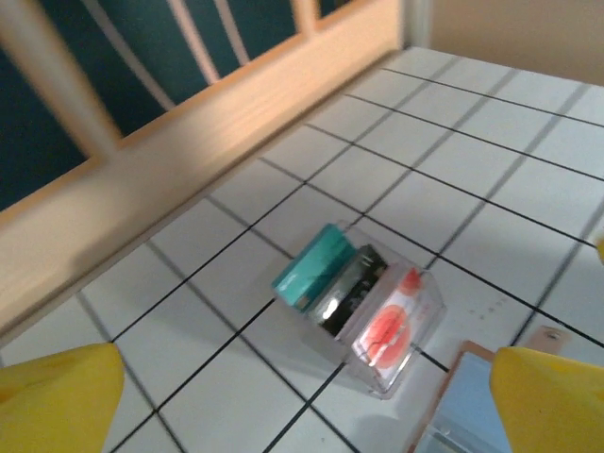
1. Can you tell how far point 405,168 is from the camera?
It's roughly 0.490 m from the lens.
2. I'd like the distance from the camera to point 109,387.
Estimated at 0.089 m.
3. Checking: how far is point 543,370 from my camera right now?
That's 0.076 m.
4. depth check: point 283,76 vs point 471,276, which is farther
It's point 283,76.
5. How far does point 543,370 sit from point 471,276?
About 0.319 m.
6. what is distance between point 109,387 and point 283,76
About 0.558 m, straight-line.
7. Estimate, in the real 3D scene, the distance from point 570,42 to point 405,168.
That's roughly 0.356 m.
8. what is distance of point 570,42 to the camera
I'd estimate 0.570 m.
